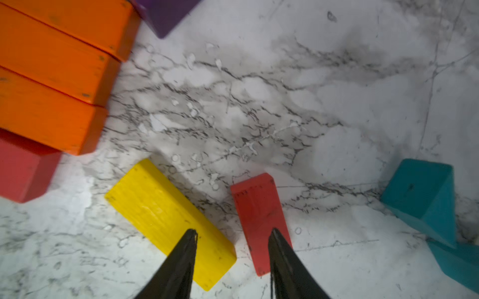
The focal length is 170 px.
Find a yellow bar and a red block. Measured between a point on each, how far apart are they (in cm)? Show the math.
Yellow bar: at (143, 196), depth ≈ 10.3 cm
Red block: at (255, 193), depth ≈ 11.2 cm
Difference across the image ≈ 7.0 cm
Depth difference = 11.2 - 10.3 = 0.9 cm
Total distance = √(difference across the image² + depth difference²) = √(7.0² + 0.9²) = 7.1 cm
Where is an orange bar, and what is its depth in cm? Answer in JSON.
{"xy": [42, 114], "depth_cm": 9.4}
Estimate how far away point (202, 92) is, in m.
0.12
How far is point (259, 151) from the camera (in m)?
0.12
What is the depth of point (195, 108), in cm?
11.7
